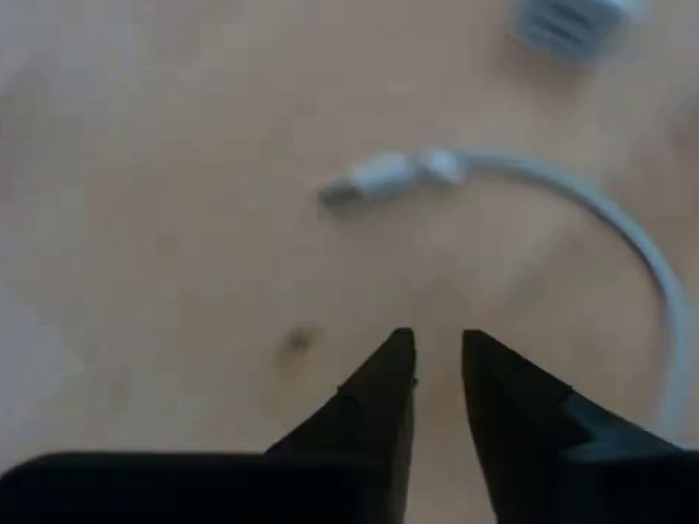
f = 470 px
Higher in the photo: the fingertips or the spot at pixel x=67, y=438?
the fingertips
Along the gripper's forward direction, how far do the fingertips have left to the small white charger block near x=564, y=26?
61 mm
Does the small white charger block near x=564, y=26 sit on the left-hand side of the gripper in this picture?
no
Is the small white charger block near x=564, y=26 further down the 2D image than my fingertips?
no
